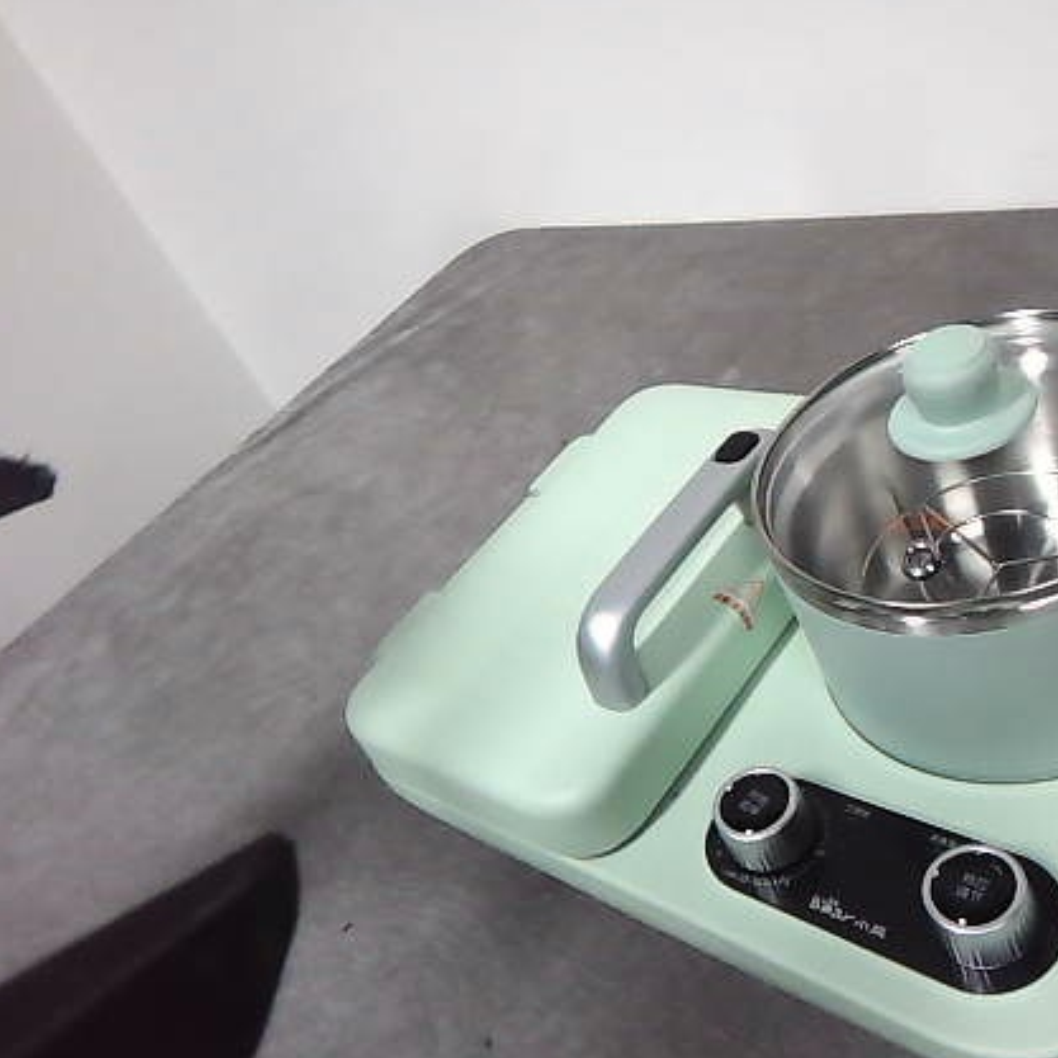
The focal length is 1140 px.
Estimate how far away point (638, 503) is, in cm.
54.1
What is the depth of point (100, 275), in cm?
148.6
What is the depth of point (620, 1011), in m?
0.46
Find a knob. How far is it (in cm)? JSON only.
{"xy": [975, 886], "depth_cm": 35.9}
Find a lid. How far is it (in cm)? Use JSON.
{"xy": [998, 468], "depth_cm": 38.9}
